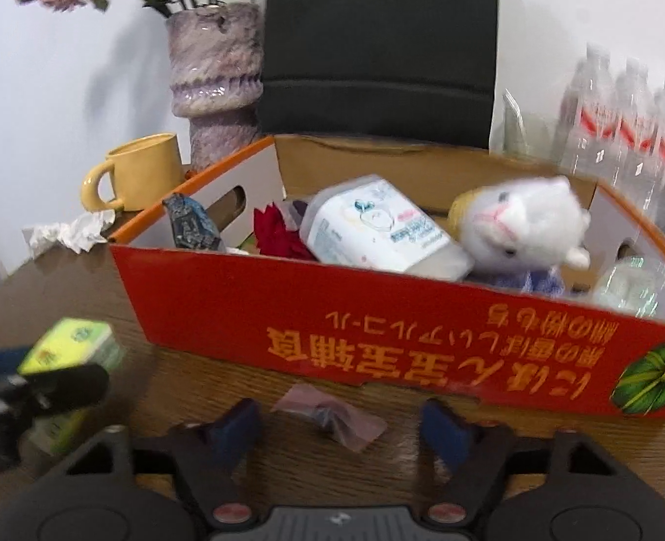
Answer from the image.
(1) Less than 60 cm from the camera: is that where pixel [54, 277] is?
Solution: yes
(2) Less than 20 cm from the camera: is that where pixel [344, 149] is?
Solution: no
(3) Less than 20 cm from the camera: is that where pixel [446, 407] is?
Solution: yes
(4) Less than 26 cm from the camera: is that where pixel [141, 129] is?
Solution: no
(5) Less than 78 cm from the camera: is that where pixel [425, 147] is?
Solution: yes
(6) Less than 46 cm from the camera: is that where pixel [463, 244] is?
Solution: yes
